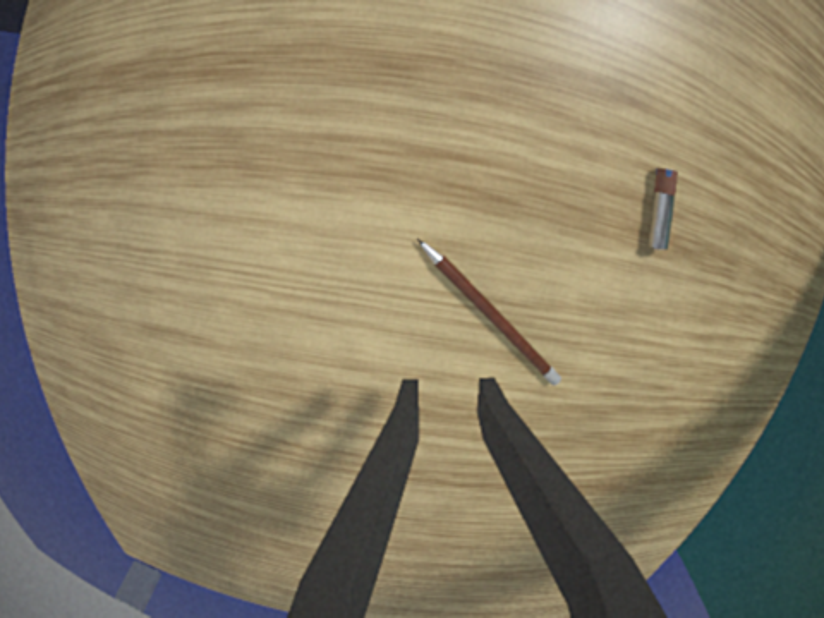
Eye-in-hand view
the 3d offset from hand to the battery in hand frame
Travel 5.3 inches to the right, 2.9 inches up and 2.8 inches forward.
Forward distance along the approach axis, fingertips to the pen?
That'd be 3.1 inches.
closer to the fingers: the surface at column 230, row 258 or the surface at column 567, row 14
The answer is the surface at column 230, row 258.
aligned with the pen within 2 inches? Write 1 for yes and 0 for no.
1
Relative to the gripper's current aim, how far over and up or down is the surface at column 248, row 112?
Needs 4.4 inches to the left and 5.0 inches up to point at the surface at column 248, row 112.
